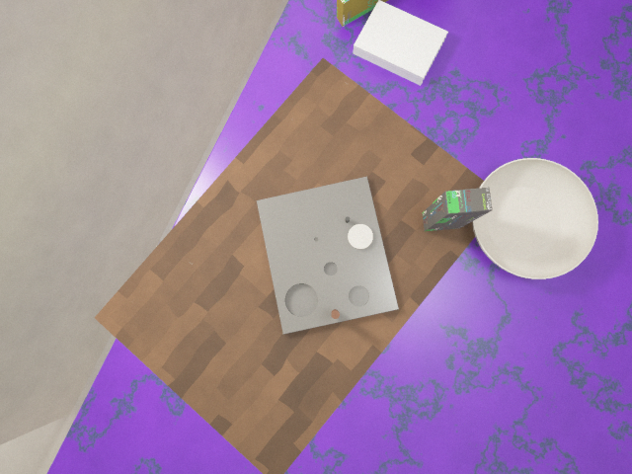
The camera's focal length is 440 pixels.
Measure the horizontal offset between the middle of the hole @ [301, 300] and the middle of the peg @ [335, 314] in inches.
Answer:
2.1 inches
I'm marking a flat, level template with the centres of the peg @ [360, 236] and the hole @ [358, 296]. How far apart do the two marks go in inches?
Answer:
3.4 inches
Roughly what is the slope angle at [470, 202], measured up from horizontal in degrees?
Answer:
0°
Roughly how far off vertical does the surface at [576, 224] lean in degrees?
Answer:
49°
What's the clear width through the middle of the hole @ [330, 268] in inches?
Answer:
0.8 inches
